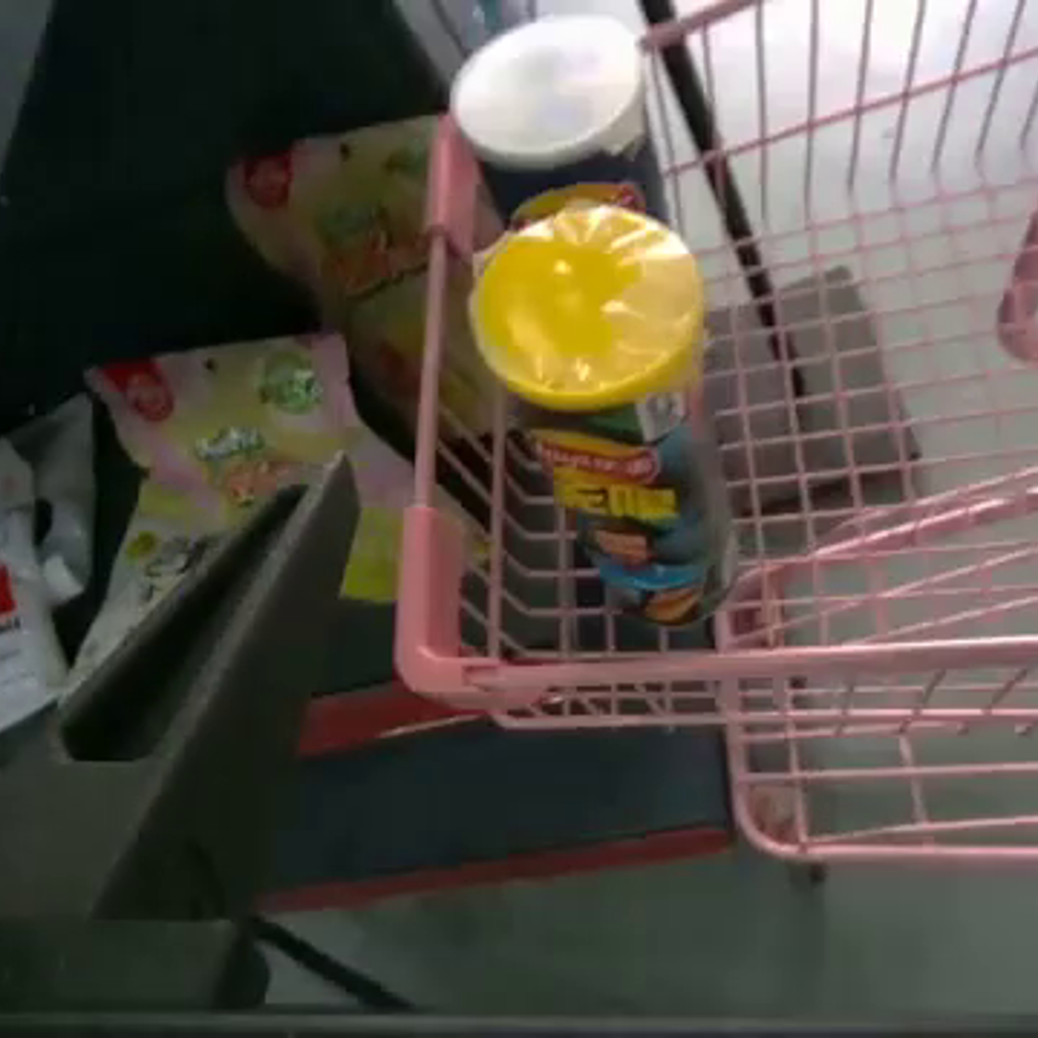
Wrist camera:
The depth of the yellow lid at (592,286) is 27 centimetres.
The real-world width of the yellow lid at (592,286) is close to 7 centimetres.
